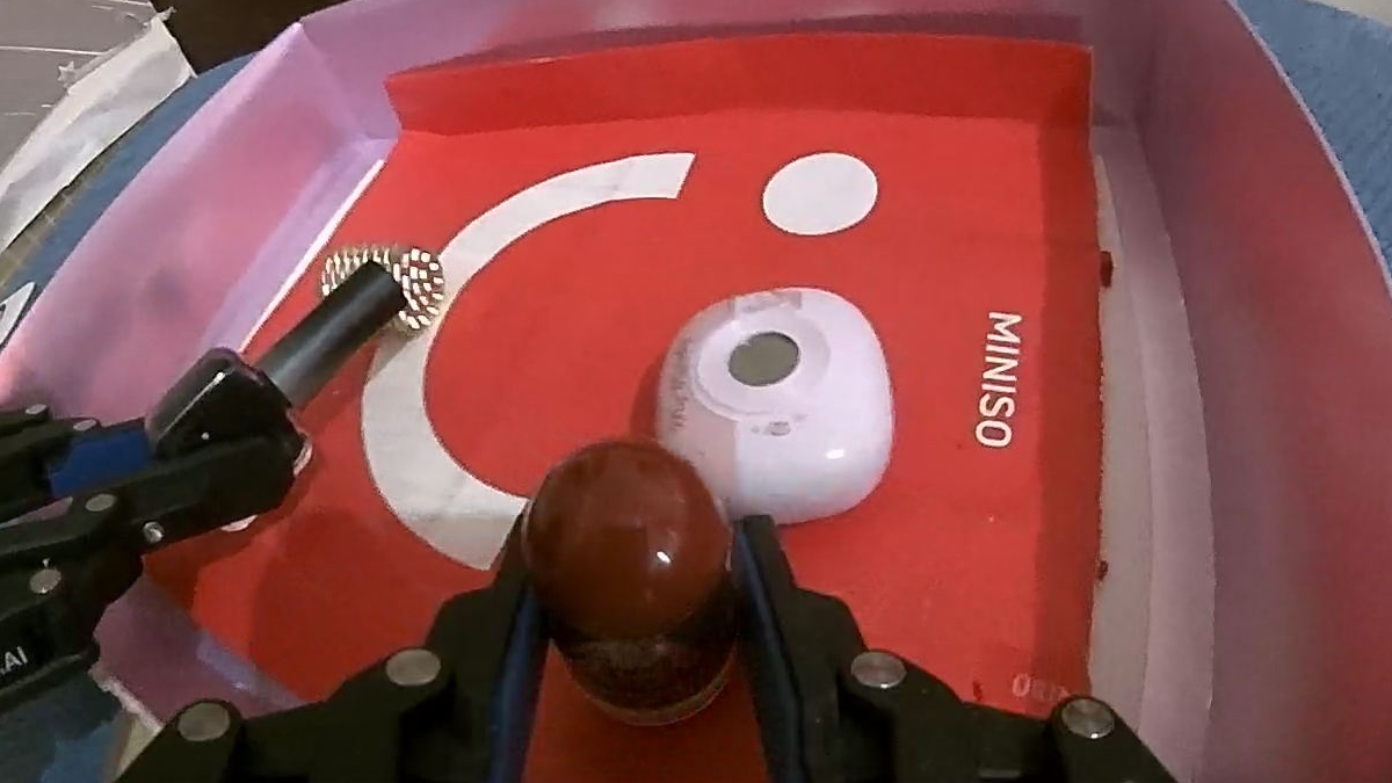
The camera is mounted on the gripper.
Edge to edge, the brown egg-shaped bottle @ (x=623, y=536) spans 2.6 centimeters.
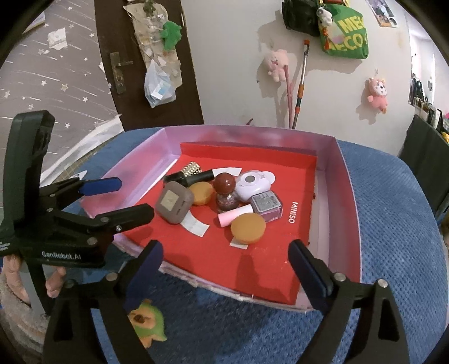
Edge to edge, the tan disc @ (x=248, y=226) spans 3.7 centimeters.
